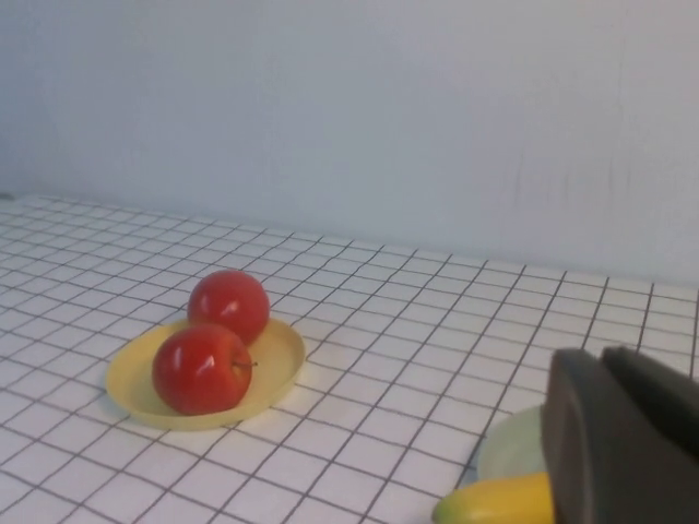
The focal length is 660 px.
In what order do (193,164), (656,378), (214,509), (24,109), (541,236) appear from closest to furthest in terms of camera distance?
(656,378) < (214,509) < (541,236) < (193,164) < (24,109)

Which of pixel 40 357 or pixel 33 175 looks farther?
pixel 33 175

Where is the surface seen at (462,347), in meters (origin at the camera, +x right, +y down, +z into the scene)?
(0.124, 0.077, 0.714)

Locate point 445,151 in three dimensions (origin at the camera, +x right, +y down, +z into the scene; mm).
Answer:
(123, -157, 832)

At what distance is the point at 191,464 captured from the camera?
570 millimetres

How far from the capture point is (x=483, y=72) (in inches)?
30.19

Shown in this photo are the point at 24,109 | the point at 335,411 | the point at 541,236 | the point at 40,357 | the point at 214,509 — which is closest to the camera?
the point at 214,509

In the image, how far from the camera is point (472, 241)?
2.872 ft

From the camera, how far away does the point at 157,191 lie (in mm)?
1086

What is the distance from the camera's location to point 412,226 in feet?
2.964

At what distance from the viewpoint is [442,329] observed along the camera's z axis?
29.55 inches

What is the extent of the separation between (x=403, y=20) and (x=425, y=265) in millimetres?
314

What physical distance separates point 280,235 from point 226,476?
0.534 m

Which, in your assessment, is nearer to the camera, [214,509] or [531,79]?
[214,509]

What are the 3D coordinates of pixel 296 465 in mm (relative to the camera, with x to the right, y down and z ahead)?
(-43, 161, 563)

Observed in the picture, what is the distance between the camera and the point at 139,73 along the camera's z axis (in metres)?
0.987

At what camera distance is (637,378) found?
0.331ft

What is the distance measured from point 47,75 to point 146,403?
2.243 ft

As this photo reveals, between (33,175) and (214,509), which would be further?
(33,175)

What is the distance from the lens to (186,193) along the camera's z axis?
1059mm

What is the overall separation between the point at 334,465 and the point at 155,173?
0.672 m

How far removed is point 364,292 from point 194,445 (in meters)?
0.325

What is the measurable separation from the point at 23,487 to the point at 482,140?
1.982ft
